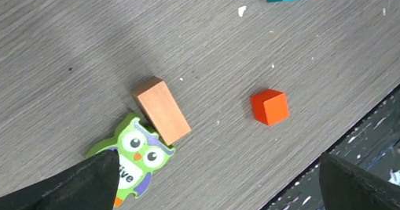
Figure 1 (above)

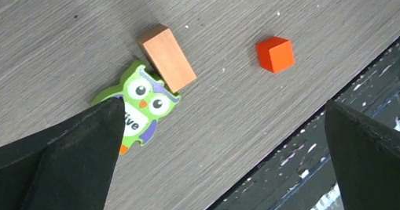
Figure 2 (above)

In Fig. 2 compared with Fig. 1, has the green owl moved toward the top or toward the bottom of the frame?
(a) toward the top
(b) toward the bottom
(a) toward the top
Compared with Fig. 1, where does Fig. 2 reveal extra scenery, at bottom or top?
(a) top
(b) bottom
(b) bottom
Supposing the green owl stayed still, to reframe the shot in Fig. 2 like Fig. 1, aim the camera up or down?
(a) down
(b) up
(b) up
